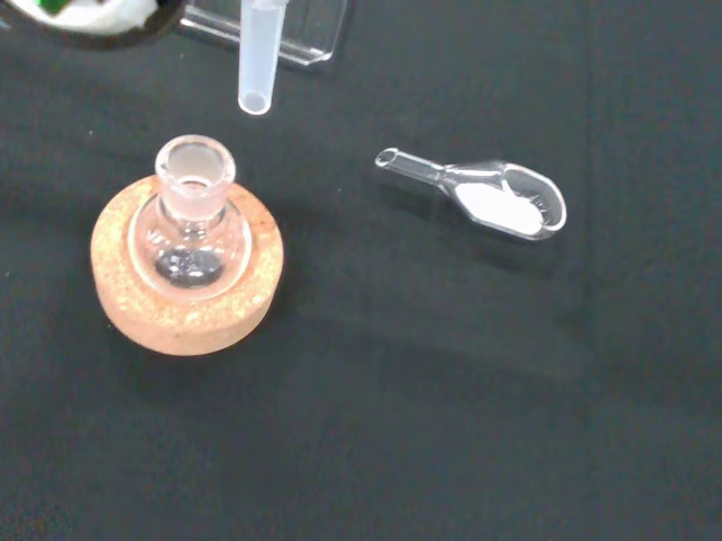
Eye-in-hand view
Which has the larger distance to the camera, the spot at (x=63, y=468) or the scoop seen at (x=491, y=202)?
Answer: the scoop seen at (x=491, y=202)
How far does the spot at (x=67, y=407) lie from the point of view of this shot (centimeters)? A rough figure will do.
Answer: 28 cm
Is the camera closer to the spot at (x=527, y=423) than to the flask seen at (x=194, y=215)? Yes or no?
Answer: no
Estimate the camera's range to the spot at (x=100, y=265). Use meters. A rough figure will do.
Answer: 0.28 m
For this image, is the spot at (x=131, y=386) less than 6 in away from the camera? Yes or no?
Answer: no
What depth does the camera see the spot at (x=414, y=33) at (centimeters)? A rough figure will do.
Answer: 43 cm
